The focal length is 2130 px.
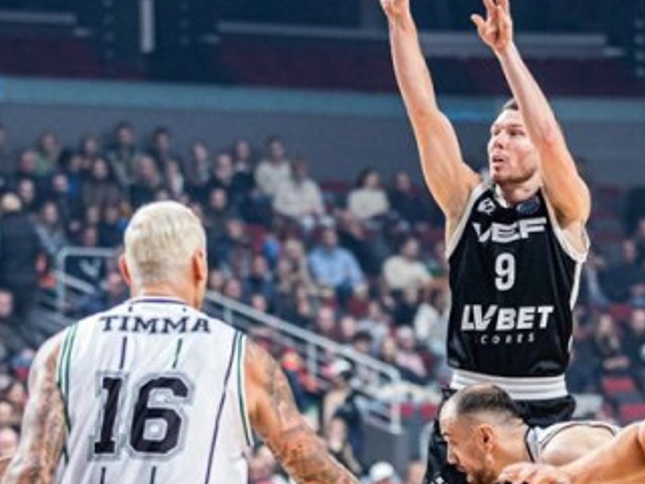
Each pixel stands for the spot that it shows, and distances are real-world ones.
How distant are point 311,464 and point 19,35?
21001 mm

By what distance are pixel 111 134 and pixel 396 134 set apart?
452 cm

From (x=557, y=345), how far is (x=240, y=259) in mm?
14082

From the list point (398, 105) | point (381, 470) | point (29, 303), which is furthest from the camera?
point (398, 105)

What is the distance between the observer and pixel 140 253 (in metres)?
6.74

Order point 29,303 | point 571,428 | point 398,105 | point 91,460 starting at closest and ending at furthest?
point 91,460
point 571,428
point 29,303
point 398,105

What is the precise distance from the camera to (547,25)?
98.8 ft

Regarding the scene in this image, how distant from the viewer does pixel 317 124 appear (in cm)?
2827

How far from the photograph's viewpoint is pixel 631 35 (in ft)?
97.4

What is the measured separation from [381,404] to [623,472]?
14523 millimetres

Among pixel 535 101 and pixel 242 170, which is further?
pixel 242 170

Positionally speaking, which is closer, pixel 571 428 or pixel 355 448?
pixel 571 428

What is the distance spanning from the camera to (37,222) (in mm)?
22271

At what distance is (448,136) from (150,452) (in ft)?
10.3

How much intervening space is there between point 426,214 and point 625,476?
1837cm

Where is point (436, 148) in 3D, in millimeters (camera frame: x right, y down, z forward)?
(490, -403, 9195)

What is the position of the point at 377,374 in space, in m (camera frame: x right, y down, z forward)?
(0.58, 1.38, 22.22)

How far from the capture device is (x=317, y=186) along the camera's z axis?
25658mm

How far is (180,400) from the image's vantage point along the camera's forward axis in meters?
6.55

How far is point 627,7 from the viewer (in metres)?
29.5

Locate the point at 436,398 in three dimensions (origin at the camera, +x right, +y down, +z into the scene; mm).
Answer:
(1180, 1618, 22059)

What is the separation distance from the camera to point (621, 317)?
24255mm

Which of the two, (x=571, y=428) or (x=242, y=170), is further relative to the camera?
(x=242, y=170)
